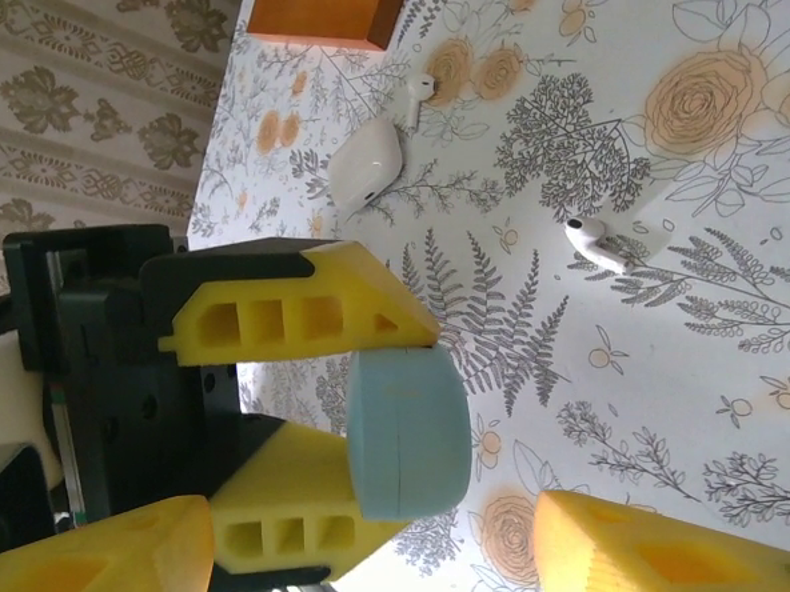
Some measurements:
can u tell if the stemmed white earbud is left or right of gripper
right
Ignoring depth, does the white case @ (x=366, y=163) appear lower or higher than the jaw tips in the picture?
higher
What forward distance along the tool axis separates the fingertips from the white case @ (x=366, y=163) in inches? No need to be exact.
10 in
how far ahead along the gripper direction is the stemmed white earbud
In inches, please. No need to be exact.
6 in
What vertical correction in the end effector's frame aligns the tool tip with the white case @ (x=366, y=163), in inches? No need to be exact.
up 1 in
